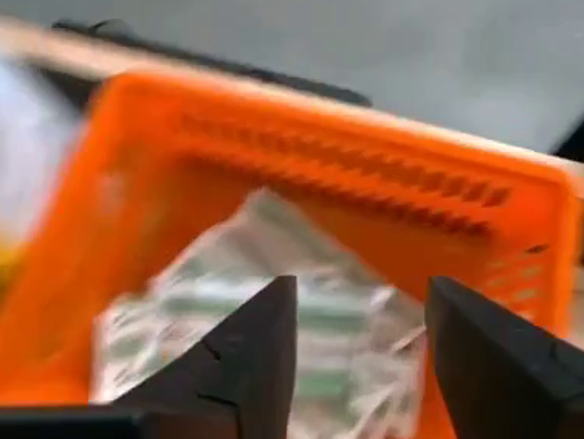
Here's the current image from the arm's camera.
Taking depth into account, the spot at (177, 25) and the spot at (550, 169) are 1210 millimeters apart.
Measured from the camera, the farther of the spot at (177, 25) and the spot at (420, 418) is the spot at (177, 25).
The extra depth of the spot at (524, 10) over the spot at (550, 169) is 1019 millimeters.
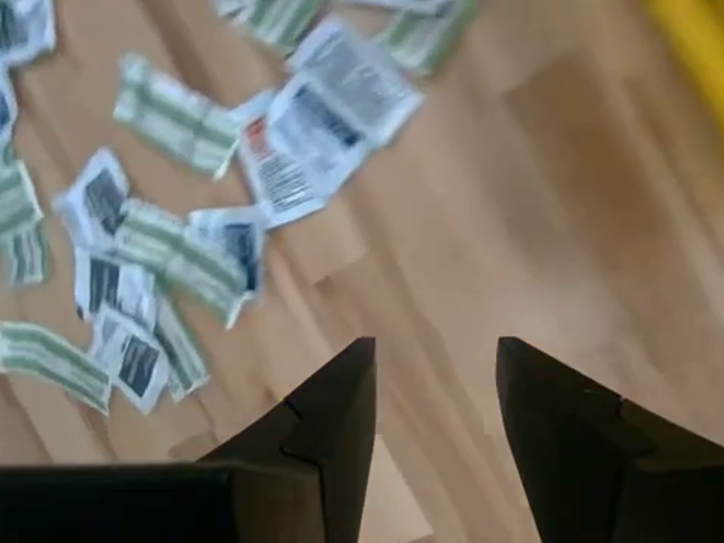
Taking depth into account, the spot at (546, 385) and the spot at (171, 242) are 240 millimeters apart.
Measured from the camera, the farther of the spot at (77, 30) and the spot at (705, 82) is the spot at (77, 30).
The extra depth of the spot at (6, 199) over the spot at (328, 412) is 235 millimeters.
